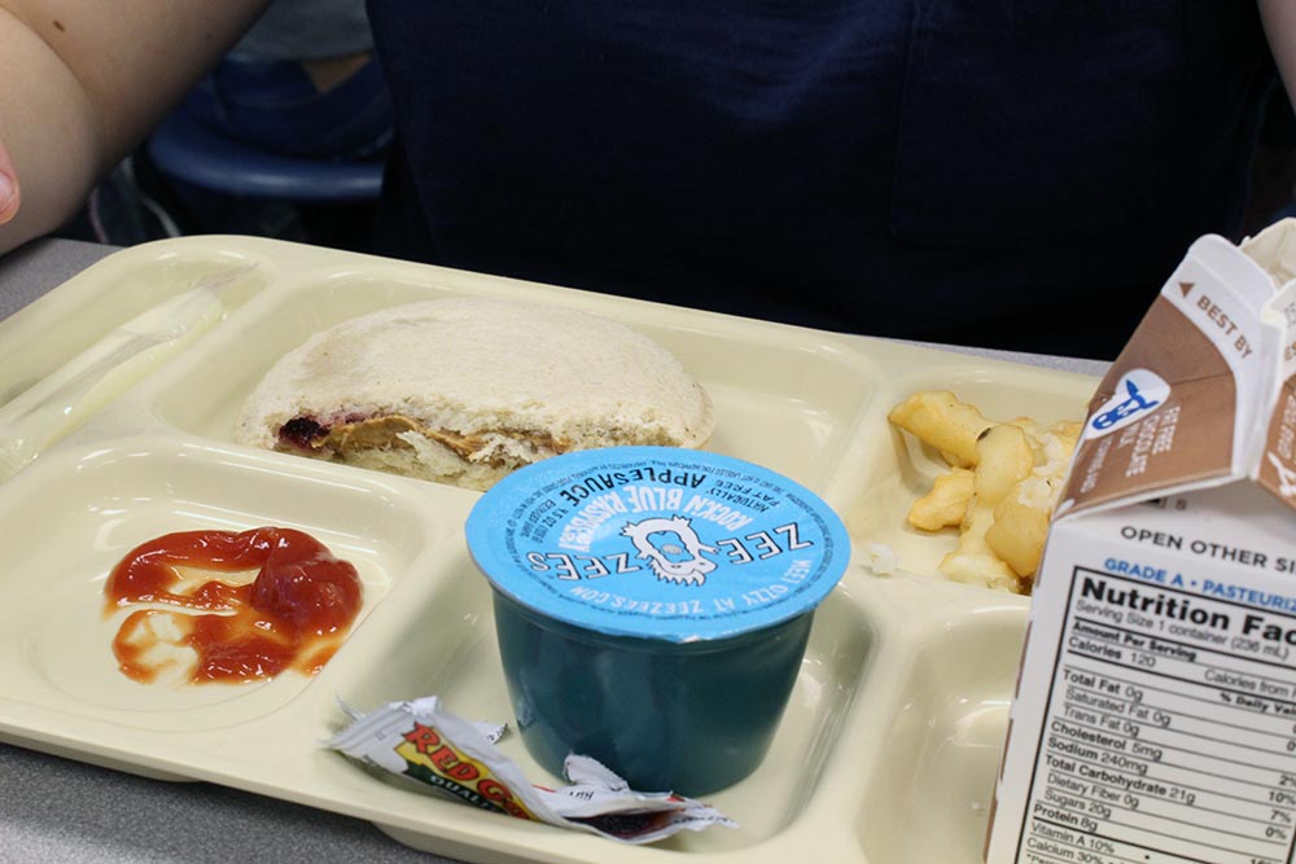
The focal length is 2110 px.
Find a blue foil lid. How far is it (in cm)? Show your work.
Pixel: (659, 543)
Edge pixels: (467, 530), (848, 556)
Apparent size = sqrt((848 - 467)^2 + (556 - 530)^2) = 382 px
Physical size: about 7.4 cm
Depth = focal length * physical size / apparent size = 2110 * 7.4 / 382 = 40.9 cm
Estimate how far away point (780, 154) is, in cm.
59.8
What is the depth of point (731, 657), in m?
0.397
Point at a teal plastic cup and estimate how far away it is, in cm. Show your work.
Pixel: (653, 608)
Edge pixels: (467, 533), (798, 665)
Apparent size = sqrt((798 - 467)^2 + (665 - 533)^2) = 356 px
Physical size: about 6.9 cm
Depth = focal length * physical size / apparent size = 2110 * 6.9 / 356 = 40.9 cm
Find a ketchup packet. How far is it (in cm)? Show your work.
Pixel: (506, 785)
Edge pixels: (342, 731), (735, 824)
Apparent size = sqrt((735 - 342)^2 + (824 - 731)^2) = 404 px
Physical size: about 7.4 cm
Depth = focal length * physical size / apparent size = 2110 * 7.4 / 404 = 38.6 cm
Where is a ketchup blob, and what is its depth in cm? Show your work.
Pixel: (233, 610)
Edge pixels: (109, 610), (360, 597)
Apparent size = sqrt((360 - 109)^2 + (610 - 597)^2) = 251 px
Physical size: about 5.5 cm
Depth = focal length * physical size / apparent size = 2110 * 5.5 / 251 = 46.2 cm
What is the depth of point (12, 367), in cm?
55.2
